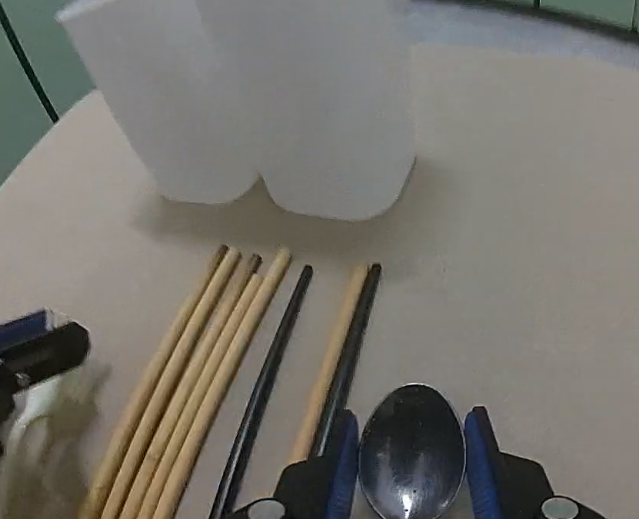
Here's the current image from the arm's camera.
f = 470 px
> the depth at the table at column 603, row 277?
(A) 158 millimeters
(B) 79 millimeters
(A) 158 millimeters
> Tell me how far into the scene the spoon at column 411, row 454 sits, measured from the camera.
(A) 407 millimeters
(B) 762 millimeters
(C) 116 millimeters
(D) 217 millimeters
(C) 116 millimeters
> Estimate the camera's range to the spot at pixel column 170, row 490.
(A) 100 millimeters
(B) 146 millimeters
(C) 212 millimeters
(B) 146 millimeters
> So how far is the table at column 603, row 277 from the spoon at column 411, row 454?
(A) 61 millimeters
(B) 106 millimeters
(B) 106 millimeters
